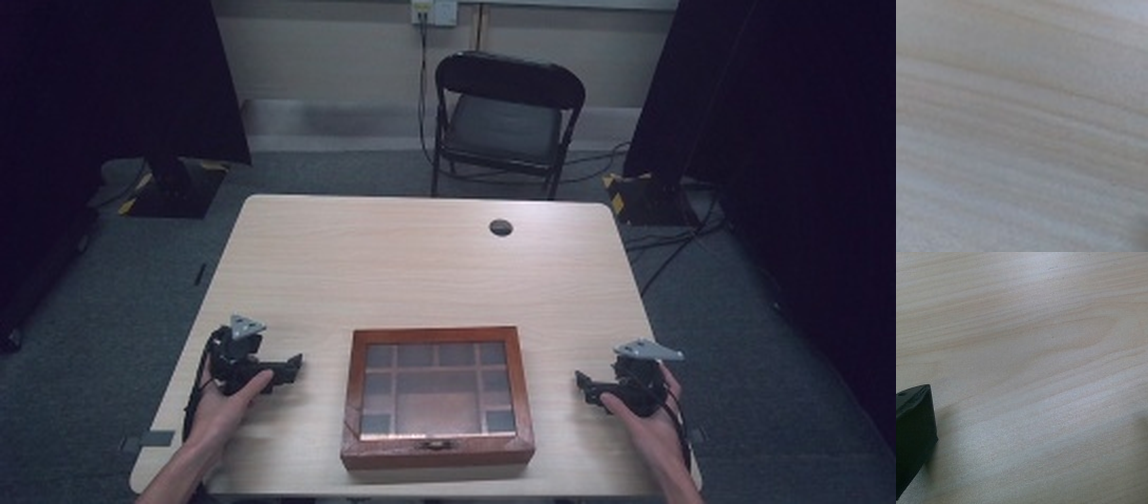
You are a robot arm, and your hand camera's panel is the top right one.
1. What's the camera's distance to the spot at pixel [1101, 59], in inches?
5.4 inches.
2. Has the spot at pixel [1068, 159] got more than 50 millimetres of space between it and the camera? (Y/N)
Y.
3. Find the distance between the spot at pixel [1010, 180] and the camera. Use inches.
4.5 inches.
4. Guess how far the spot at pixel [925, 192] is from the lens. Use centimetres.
11.0 centimetres.
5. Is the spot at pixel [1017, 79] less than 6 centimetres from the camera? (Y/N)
N.
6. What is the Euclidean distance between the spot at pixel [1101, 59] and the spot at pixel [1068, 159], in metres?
0.032 metres.
